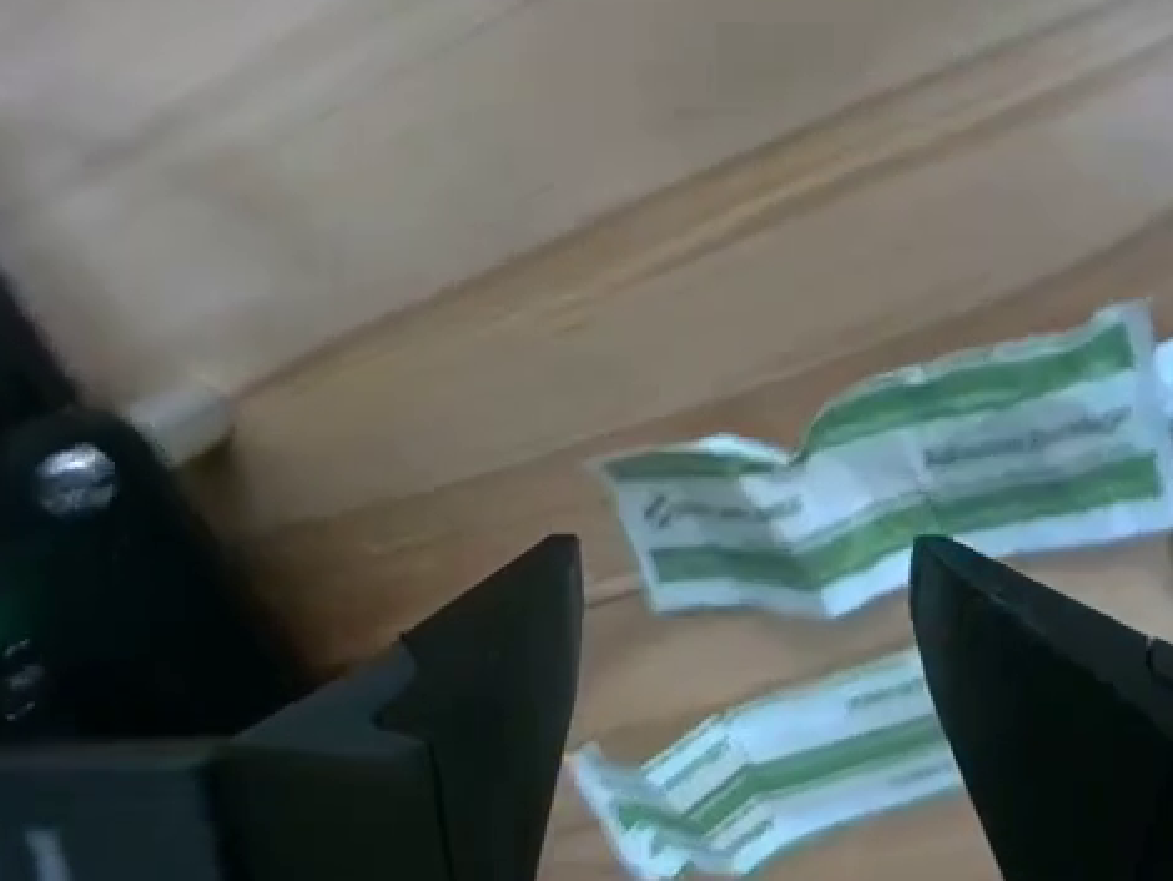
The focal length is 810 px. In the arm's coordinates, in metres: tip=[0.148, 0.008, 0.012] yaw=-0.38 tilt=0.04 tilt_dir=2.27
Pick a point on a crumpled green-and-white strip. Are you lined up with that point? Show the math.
Crumpled green-and-white strip: at (899, 485)
Going straight down, the gripper lands at: (748, 521)
Offset right in the picture ≈ 0.022 m
Offset up in the picture ≈ 0.007 m
Picture right, in the arm's axes = (cos(yaw), sin(yaw)) = (cos(-0.38), sin(-0.38)) = (0.929, -0.371)
Picture up, in the arm's axes = (-sin(yaw), cos(yaw)) = (0.371, 0.929)
Move = offset right · picture right + offset up · picture up = 0.022 · (0.929, -0.371) + 0.007 · (0.371, 0.929) = (0.023, -0.002) m
Goal = tip + move = (0.148, 0.008) + (0.023, -0.002) = (0.171, 0.006) m
Distance to move = √(0.023² + (-0.002)²) = 0.023 m
Lined up (within 0.02 m)? 0.023 ≥ 0.02, so no
